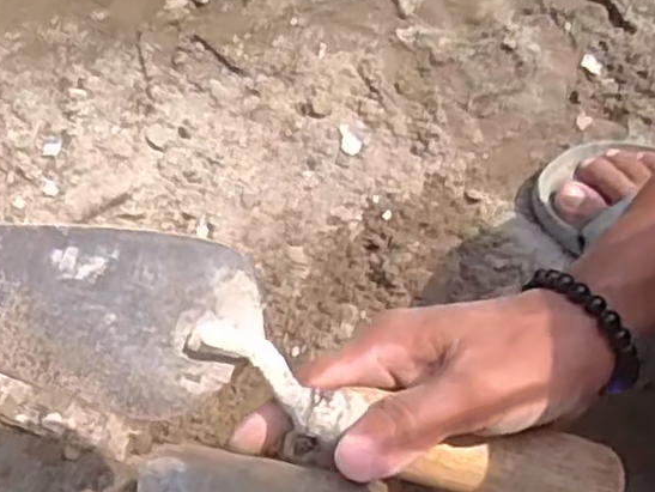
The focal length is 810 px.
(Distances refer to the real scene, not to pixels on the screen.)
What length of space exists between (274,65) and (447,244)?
0.611 feet

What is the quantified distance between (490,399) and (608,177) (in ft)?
1.067

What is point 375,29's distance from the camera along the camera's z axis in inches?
24.49

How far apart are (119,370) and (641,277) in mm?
212

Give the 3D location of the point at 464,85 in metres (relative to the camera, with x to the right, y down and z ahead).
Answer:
(0.102, -0.120, 0.621)

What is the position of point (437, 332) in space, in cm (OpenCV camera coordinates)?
(4.2, 3.3, 31.4)

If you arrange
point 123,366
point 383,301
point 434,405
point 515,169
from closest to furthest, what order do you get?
point 434,405 → point 123,366 → point 383,301 → point 515,169

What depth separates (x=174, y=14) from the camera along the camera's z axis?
61.4 cm

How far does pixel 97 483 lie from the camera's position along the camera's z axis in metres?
0.494

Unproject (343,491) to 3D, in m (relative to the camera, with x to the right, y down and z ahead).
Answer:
(0.006, 0.092, 0.306)

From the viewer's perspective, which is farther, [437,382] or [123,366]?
[123,366]

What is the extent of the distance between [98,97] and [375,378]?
35.7 centimetres

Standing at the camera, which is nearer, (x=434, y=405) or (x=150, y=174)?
(x=434, y=405)

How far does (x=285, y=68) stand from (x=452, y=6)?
0.141m

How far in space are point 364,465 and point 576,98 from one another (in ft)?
1.373

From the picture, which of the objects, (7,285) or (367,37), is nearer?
(7,285)

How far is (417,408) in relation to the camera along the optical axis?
0.297 m

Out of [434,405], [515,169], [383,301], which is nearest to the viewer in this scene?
[434,405]

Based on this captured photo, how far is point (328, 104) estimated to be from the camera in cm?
59.3

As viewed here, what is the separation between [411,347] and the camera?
1.038 feet

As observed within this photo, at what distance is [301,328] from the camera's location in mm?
533

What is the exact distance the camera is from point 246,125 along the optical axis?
0.588m

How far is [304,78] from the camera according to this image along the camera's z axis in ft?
1.977
